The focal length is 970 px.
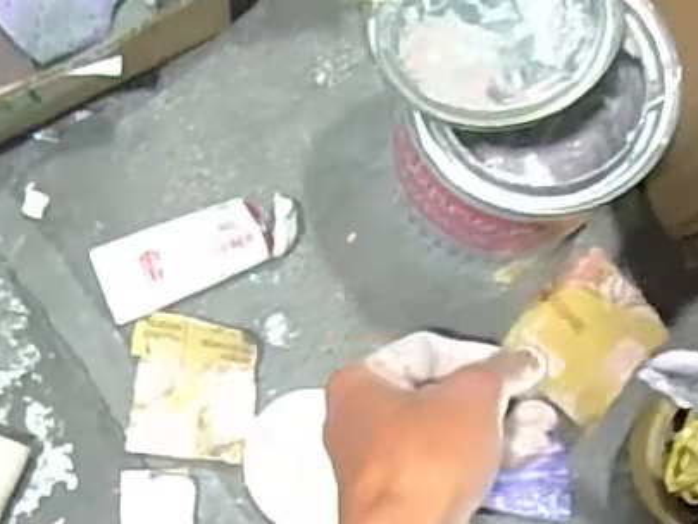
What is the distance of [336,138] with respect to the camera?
1.649ft

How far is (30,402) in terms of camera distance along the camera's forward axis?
468mm

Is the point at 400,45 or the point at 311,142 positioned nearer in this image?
the point at 400,45

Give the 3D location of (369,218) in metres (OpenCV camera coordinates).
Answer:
(0.011, -0.022, 0.497)

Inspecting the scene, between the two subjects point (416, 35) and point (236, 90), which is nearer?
point (416, 35)

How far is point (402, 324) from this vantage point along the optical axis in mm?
491

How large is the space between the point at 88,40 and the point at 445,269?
0.212 metres

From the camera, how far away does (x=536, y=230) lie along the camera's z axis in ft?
1.599

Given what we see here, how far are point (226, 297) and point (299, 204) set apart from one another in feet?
0.197

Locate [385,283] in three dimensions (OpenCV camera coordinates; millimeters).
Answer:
(18, 11, 493)

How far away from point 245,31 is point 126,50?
0.081 m

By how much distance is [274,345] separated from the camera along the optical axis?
1.588 feet

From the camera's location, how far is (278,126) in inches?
19.80

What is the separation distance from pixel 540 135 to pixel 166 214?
0.190m

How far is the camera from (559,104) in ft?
1.191

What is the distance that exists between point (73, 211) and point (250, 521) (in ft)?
0.588

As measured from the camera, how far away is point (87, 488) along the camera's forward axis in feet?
1.503

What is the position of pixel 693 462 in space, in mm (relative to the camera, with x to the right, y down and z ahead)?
(161, 94, 461)

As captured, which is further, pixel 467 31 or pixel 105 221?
pixel 105 221

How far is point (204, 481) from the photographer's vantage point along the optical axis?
18.67 inches
